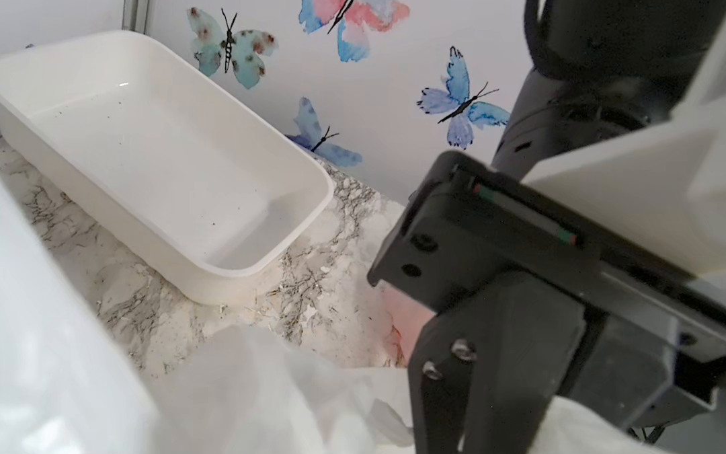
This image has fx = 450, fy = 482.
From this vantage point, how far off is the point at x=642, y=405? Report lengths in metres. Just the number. 0.121
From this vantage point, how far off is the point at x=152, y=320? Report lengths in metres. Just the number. 0.396
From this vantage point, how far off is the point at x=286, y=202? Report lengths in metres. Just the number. 0.593
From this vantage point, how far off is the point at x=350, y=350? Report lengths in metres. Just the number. 0.500
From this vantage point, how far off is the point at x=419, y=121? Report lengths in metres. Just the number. 0.774
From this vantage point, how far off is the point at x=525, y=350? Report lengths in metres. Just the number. 0.119
